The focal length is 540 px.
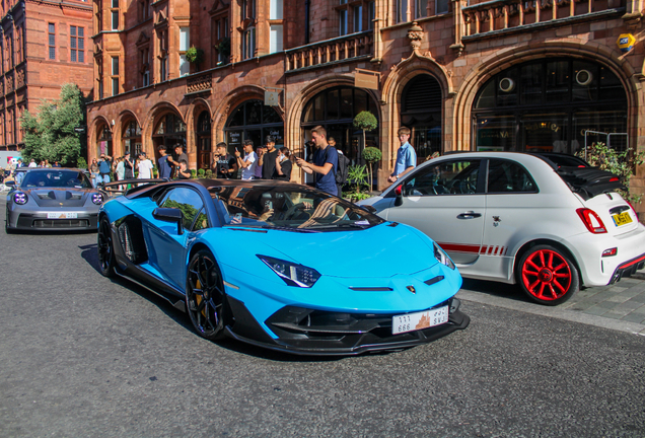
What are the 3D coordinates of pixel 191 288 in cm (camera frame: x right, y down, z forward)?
(-104, 55, 428)

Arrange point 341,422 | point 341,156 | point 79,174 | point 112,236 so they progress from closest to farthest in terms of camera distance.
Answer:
point 341,422, point 112,236, point 341,156, point 79,174

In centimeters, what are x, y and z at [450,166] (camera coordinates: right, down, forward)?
(148, -60, 621)

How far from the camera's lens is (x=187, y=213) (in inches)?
187

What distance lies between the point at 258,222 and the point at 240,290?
78 centimetres

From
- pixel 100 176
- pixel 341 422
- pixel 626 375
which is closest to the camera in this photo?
pixel 341 422

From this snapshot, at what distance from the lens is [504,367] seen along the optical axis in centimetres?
360

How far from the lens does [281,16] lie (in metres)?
22.0

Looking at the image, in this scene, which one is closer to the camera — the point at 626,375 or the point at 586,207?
the point at 626,375

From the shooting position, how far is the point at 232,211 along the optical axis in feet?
14.5

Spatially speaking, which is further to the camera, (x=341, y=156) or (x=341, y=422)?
(x=341, y=156)

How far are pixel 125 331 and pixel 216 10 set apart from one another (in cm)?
2460

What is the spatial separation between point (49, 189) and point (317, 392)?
950 cm

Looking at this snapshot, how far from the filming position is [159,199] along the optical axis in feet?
18.0

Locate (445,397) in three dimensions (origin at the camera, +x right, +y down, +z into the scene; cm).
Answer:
(71, 103, 311)

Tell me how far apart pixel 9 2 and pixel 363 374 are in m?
69.9

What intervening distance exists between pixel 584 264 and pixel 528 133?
953 centimetres

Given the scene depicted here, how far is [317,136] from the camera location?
26.2ft

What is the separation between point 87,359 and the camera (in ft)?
12.2

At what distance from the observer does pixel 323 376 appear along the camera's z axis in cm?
342

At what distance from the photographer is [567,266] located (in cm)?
518

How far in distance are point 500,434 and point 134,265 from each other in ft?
13.0

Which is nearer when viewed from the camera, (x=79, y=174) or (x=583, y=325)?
(x=583, y=325)
